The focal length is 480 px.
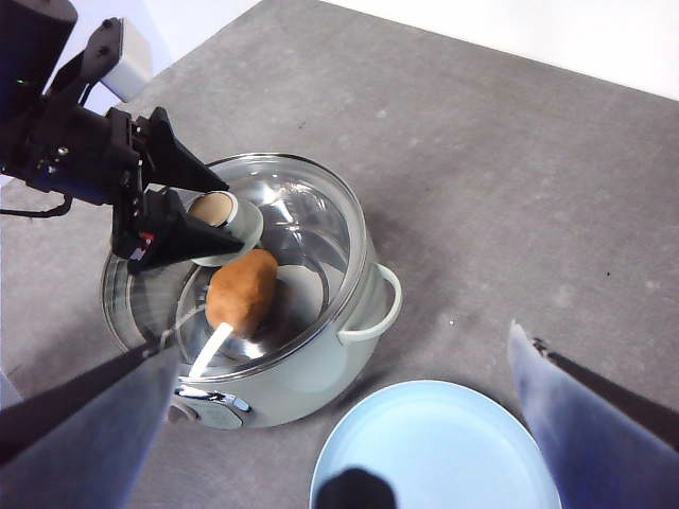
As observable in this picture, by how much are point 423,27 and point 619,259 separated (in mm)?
513

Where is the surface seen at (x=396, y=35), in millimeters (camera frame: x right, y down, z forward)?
(81, -367, 809)

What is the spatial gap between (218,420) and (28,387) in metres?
0.283

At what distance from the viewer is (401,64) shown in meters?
0.760

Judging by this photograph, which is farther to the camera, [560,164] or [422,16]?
[422,16]

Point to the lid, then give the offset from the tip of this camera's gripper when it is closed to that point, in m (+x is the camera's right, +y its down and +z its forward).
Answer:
(319,227), offset (-0.029, -0.052, 0.355)

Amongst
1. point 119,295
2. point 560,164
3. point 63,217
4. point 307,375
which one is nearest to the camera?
point 307,375

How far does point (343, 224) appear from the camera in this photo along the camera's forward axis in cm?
42.9

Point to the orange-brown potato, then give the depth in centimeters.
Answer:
(241, 292), 43.4 centimeters

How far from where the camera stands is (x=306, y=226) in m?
0.502

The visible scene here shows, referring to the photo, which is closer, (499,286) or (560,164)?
(499,286)

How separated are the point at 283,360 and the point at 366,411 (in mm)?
122

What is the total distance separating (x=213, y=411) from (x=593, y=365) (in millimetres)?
343

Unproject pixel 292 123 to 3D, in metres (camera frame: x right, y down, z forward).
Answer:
(-0.084, -0.196, 0.724)

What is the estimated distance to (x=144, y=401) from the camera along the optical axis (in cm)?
10.8

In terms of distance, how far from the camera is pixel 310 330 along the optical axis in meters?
0.370

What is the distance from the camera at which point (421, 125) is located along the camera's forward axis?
670mm

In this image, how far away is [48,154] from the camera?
0.288 metres

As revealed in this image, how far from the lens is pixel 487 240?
54.5 cm
